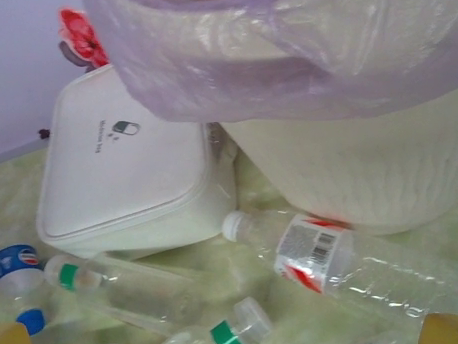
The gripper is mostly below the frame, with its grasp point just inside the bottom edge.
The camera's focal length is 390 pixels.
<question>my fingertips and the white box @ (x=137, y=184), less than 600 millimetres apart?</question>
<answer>Yes</answer>
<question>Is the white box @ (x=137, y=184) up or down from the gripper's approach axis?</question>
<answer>Down</answer>
